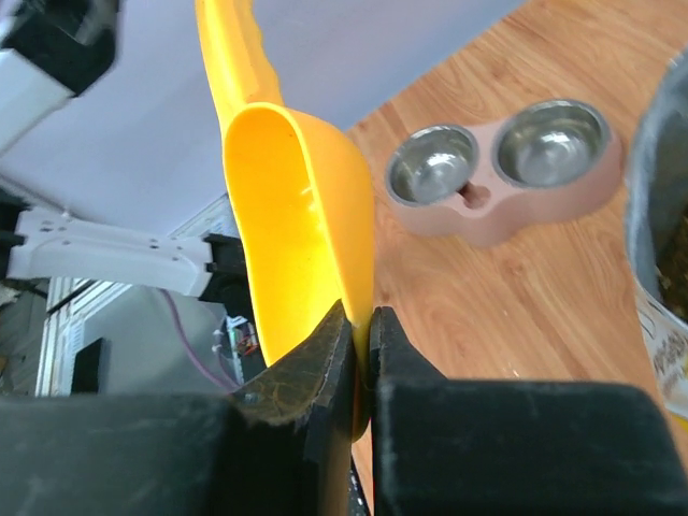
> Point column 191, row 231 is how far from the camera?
around 91.4 centimetres
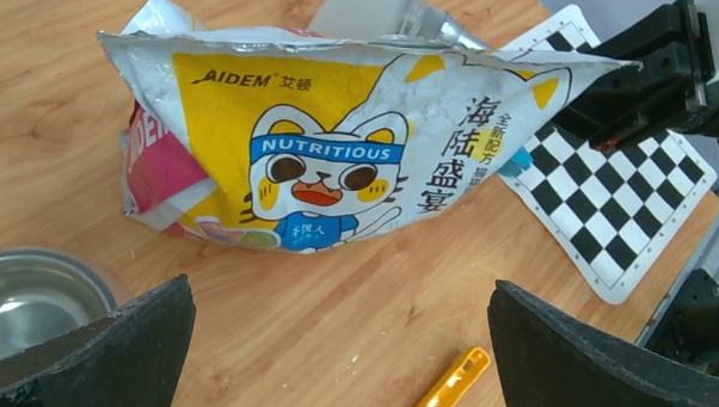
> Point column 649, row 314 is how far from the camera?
around 62.4 centimetres
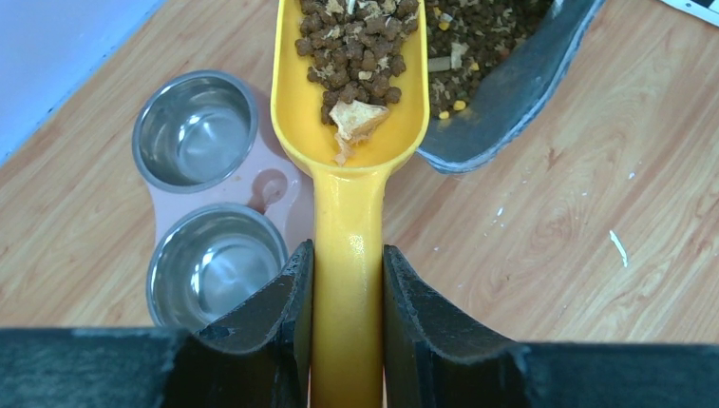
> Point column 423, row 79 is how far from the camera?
around 16.0 centimetres
